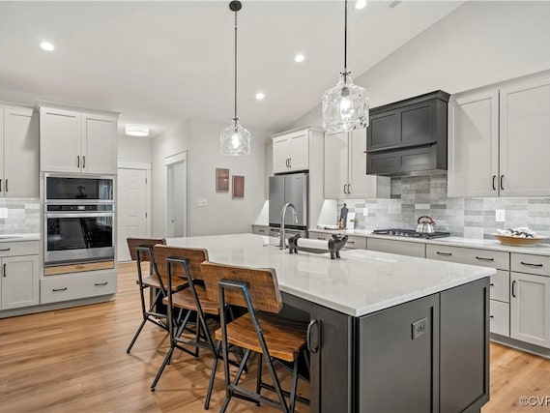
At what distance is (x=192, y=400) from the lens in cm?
214

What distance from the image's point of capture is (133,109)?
200 inches

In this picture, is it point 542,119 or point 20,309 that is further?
point 20,309

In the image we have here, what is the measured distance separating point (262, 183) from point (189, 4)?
3.35 meters

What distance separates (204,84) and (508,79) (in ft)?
11.3

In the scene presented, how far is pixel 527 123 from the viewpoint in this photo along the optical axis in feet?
10.1

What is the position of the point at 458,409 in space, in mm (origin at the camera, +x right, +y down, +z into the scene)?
(952, 1053, 1790)

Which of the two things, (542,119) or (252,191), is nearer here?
(542,119)

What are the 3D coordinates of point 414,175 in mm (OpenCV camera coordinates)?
(1692, -376, 4190)

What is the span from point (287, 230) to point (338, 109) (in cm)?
320

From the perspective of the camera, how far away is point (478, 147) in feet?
11.3

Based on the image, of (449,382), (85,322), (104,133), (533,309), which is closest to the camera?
(449,382)

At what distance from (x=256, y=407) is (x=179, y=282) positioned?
1.10m

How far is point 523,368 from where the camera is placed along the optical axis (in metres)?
2.64

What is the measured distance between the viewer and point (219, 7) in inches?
133

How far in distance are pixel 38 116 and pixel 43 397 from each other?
3.16 m

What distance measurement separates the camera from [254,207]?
20.1 ft

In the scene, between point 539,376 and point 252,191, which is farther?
point 252,191

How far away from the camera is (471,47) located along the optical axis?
3.78 metres

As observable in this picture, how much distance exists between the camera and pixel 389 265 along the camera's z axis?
6.92ft

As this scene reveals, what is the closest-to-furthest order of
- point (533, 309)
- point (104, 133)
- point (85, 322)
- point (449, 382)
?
point (449, 382)
point (533, 309)
point (85, 322)
point (104, 133)

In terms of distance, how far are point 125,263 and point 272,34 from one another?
16.7 feet

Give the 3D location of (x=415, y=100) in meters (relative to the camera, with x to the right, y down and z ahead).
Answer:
(1.53, -1.16, 3.75)
